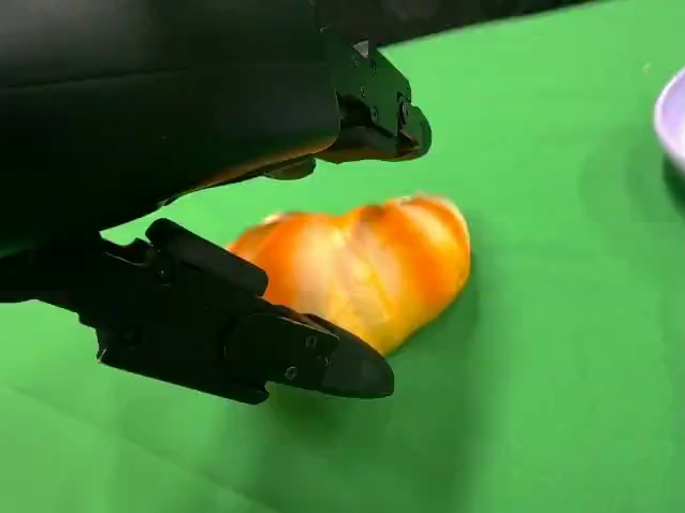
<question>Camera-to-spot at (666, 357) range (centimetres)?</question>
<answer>12.4</answer>
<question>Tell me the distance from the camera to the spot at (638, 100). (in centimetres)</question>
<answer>23.8</answer>
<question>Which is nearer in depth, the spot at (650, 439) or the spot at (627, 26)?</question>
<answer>spot at (650, 439)</answer>
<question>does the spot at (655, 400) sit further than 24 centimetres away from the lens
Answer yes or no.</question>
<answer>no</answer>
